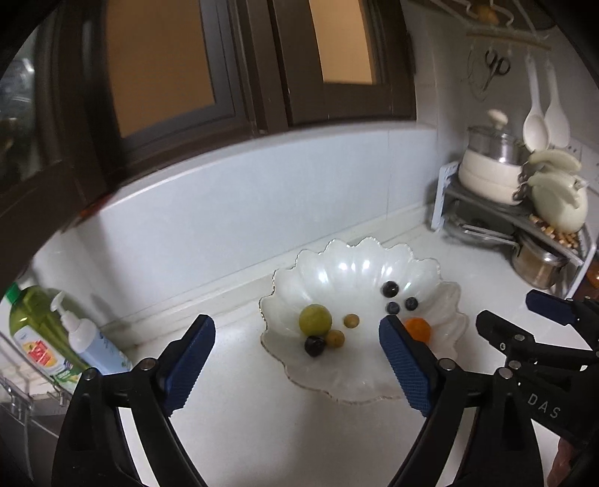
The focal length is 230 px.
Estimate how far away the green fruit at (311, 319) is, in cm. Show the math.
Actual size ≈ 4.6 cm
Edges: (298, 319), (332, 319)
Size in the image = 332 − 298 = 34 px
Depth = focal length × actual size ÷ size in the image = 230 × 4.6 ÷ 34 = 31.1 cm
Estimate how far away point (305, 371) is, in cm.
25.9
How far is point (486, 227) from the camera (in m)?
0.430
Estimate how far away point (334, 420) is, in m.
0.222
